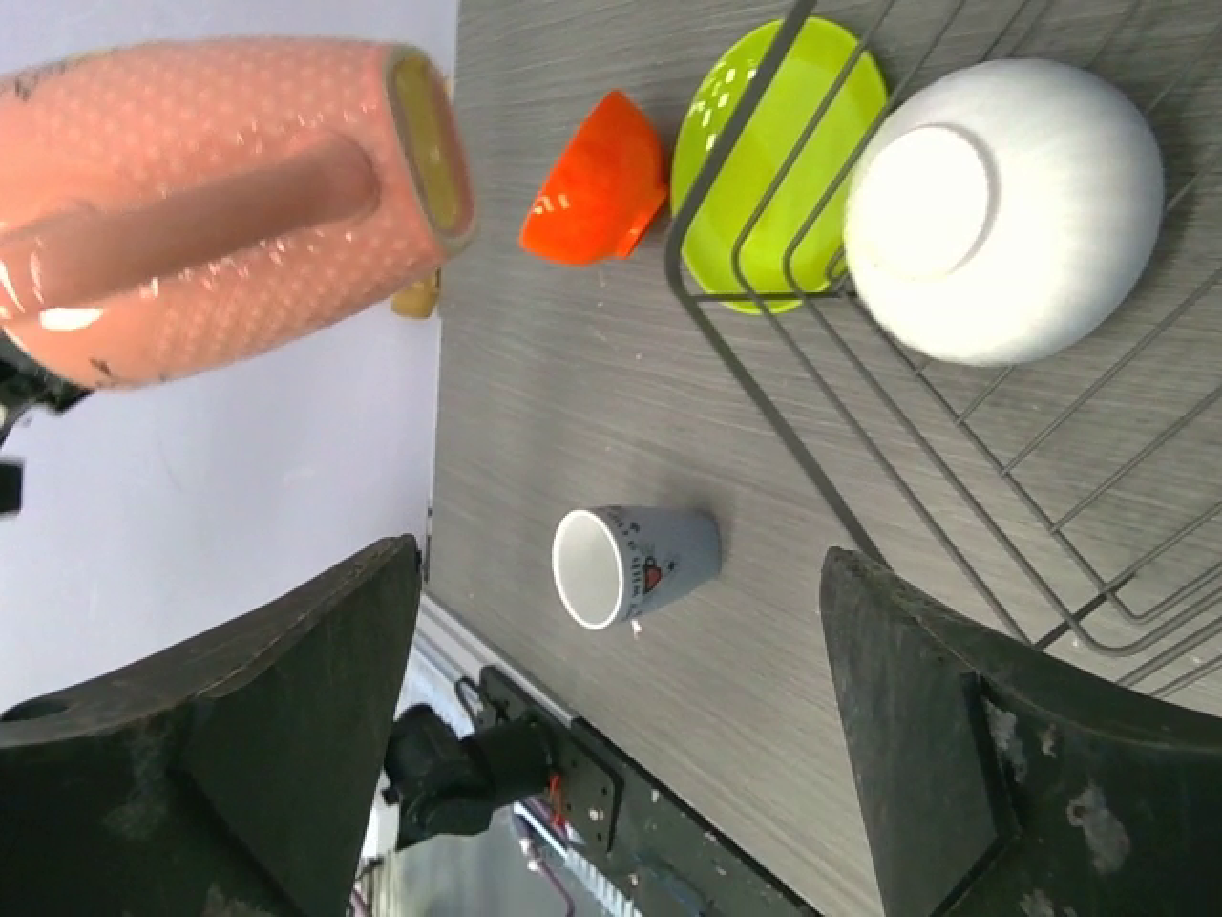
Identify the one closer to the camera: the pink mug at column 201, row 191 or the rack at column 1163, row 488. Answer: the pink mug
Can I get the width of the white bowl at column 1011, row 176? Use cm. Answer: ~10.7 centimeters
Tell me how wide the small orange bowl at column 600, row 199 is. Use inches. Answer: ~2.6 inches
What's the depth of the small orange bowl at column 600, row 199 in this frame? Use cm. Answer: ~46.9 centimeters
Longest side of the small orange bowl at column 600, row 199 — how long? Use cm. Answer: ~9.6 centimeters
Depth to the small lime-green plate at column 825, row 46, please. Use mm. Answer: ~405 millimeters
